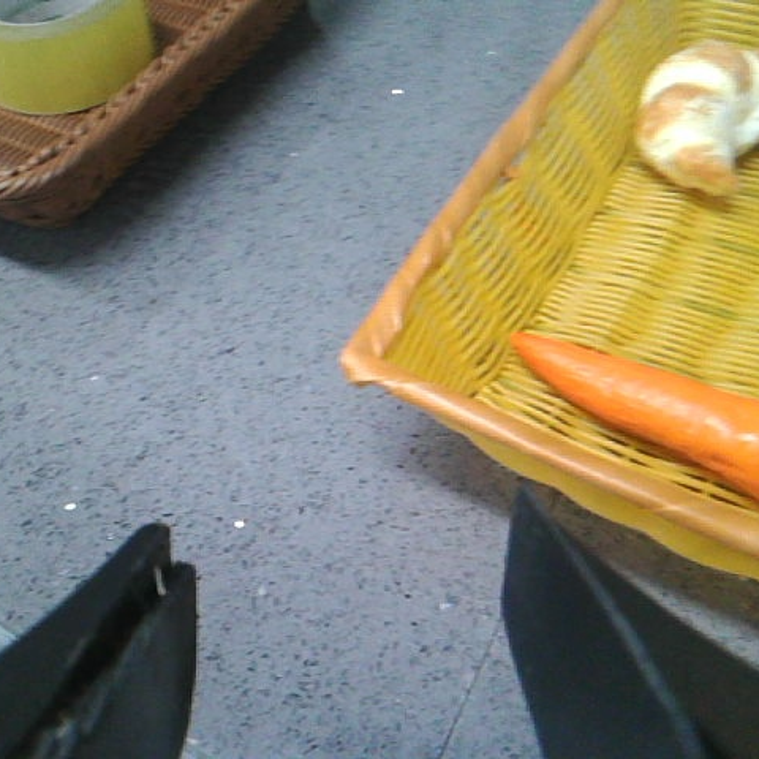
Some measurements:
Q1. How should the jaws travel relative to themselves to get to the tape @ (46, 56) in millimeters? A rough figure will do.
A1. For the tool tip to get to the tape @ (46, 56), move it 165 mm to the left, 77 mm up and 377 mm forward.

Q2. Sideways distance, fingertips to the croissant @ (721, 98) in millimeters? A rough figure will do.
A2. The TCP must translate sideways to align with the croissant @ (721, 98), by 187 mm to the right.

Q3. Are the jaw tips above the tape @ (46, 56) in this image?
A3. No.

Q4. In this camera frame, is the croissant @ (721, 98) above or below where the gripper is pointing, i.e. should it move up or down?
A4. To be aimed dead at the croissant @ (721, 98), I should move in my camera view up.

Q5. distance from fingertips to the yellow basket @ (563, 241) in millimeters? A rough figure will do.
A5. From the fingertips, the distance to the yellow basket @ (563, 241) comes to 298 mm.

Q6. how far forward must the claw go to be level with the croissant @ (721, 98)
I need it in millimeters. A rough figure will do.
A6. Along the tool axis, the croissant @ (721, 98) sits beyond the tool tip by 307 mm.

